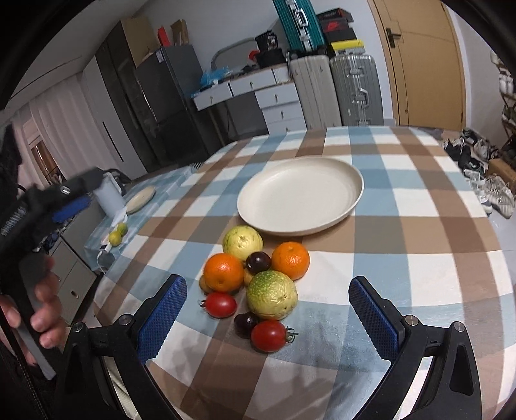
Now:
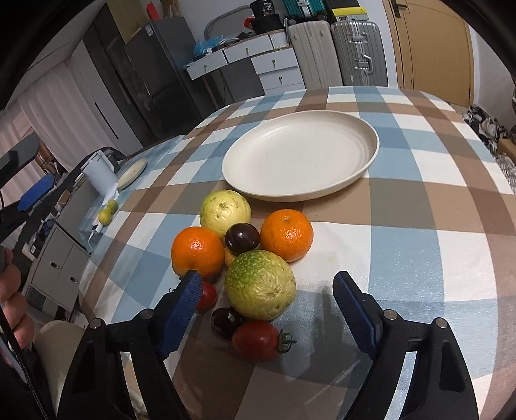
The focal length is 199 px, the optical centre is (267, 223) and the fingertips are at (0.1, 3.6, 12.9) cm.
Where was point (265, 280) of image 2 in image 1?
[277, 289]
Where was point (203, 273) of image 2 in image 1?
[228, 287]
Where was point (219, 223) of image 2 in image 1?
[240, 251]
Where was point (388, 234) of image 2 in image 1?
[367, 259]
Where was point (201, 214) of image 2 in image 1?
[224, 244]
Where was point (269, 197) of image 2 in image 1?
[277, 232]
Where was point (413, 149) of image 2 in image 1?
[395, 188]
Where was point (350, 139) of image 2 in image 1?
[341, 183]
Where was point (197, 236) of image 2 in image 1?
[226, 260]
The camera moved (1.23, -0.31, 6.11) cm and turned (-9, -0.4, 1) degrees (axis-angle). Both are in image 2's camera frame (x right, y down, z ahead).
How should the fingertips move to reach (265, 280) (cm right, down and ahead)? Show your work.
In image 1: (277, 289)
Lens distortion: small
Without the rotation = (277, 289) rotated by (9, 0.4, -1) degrees = (279, 256)
Disparity in y = 256 - 280 = -24 px
Pixels from centre = 256 - 223 = 33 px
Depth = (focal length × move down - pixels from centre × move ahead) / disparity = (199 × (-0.31) - 33 × 6.11) / (-24) = (-61.69 - 201.63) / (-24) = -263.32 / (-24) = 11.0 cm
Right of the camera = (x - centre x) × depth / focal length = (265 - 267) × 11.0 / 199 = -0.1 cm
Down from the camera = (y - centre y) × depth / focal length = (280 - 223) × 11.0 / 199 = 3.2 cm
Offset = (right, down, depth) - fingertips = (-0.1, 3.2, 11.0) - (0.1, 3.6, 12.9) = (-0.2, -0.4, -1.9) cm
Between the fingers? yes
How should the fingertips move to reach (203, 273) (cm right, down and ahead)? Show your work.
In image 1: (228, 287)
Lens distortion: small
Without the rotation = (228, 287) rotated by (9, 0.4, -1) degrees = (232, 254)
Disparity in x = 232 - 203 = 29 px
Pixels from centre = 232 - 267 = -35 px
Depth = (focal length × move right - pixels from centre × move ahead) / disparity = (199 × 1.23 - (-35) × 6.11) / 29 = (244.77 - (-213.85)) / 29 = 458.62 / 29 = 15.8 cm
Right of the camera ≈ -5.4 cm
Down from the camera ≈ 4.2 cm
Offset = (right, down, depth) - fingertips = (-5.4, 4.2, 15.8) - (0.1, 3.6, 12.9) = (-5.5, 0.6, 2.9) cm
Between the fingers? no
